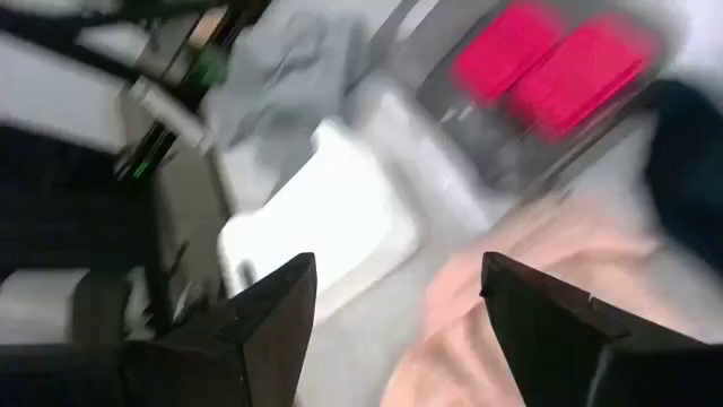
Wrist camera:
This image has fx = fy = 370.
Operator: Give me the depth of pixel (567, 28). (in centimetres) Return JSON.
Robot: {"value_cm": 23}
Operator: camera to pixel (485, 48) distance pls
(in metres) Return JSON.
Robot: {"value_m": 0.26}
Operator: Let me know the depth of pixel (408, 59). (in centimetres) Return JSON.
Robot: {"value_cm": 37}
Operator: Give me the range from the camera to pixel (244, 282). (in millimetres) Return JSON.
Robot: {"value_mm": 390}
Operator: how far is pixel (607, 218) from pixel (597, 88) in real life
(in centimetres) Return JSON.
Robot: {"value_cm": 11}
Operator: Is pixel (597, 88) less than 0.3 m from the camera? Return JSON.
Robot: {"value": true}
